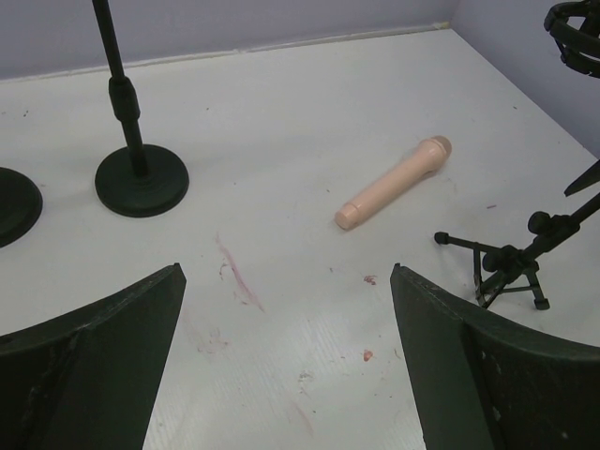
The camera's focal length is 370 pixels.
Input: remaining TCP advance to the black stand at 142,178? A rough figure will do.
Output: 254 mm.
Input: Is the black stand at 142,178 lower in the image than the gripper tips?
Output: No.
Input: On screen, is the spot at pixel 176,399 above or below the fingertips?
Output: Below.
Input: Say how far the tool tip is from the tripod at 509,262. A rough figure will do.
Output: 336 mm.
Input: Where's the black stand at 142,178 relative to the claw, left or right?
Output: Left.
